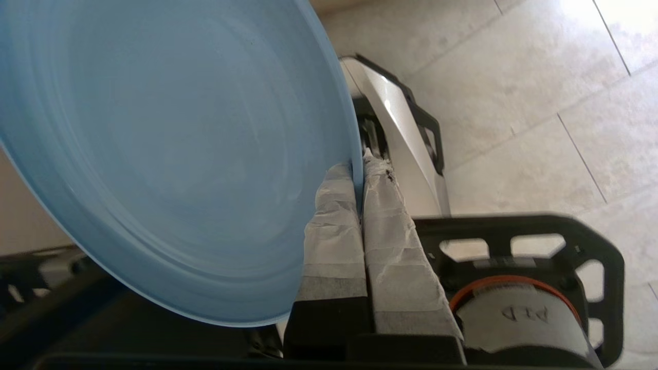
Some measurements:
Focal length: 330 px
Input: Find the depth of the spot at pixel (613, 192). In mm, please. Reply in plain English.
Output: Its depth is about 1024 mm.
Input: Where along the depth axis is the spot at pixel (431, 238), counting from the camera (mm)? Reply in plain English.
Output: It's about 275 mm away.
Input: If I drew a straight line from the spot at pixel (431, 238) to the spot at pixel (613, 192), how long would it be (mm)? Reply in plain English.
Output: It's about 1090 mm.
